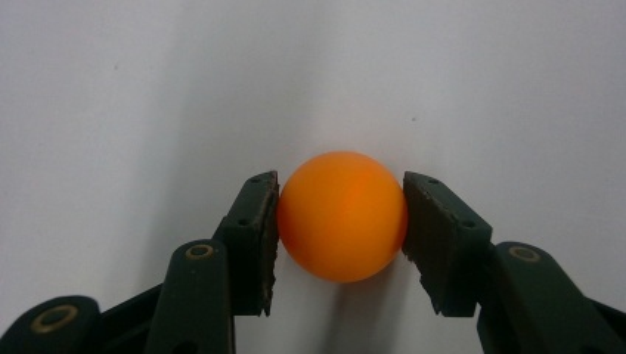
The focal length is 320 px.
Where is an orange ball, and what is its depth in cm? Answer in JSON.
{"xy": [341, 204], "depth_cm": 7.7}
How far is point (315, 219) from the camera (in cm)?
7.7
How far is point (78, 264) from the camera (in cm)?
13.6
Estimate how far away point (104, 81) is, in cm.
14.1
